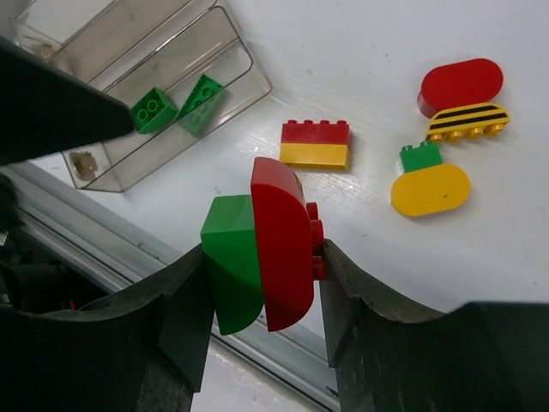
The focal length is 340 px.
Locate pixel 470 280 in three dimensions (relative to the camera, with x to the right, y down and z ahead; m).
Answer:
(0.168, 0.068, 0.297)

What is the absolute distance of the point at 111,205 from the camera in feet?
1.363

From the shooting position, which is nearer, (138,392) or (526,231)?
(138,392)

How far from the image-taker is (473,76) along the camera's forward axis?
278mm

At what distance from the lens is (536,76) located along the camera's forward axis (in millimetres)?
292

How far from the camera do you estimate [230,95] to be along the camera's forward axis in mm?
333

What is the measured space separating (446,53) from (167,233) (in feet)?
1.134

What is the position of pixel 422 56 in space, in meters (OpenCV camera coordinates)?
(0.135, -0.141, 0.321)

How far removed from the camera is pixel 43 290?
38.0 cm

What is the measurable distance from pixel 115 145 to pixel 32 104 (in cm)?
29.6

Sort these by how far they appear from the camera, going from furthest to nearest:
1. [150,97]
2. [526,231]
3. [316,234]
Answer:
[150,97], [526,231], [316,234]

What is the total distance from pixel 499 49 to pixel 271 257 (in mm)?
314

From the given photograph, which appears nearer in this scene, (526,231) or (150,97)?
(526,231)

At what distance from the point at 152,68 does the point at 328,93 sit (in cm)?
22.3

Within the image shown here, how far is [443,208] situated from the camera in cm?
27.9

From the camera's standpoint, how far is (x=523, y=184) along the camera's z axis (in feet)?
0.949

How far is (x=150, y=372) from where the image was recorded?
0.072 metres
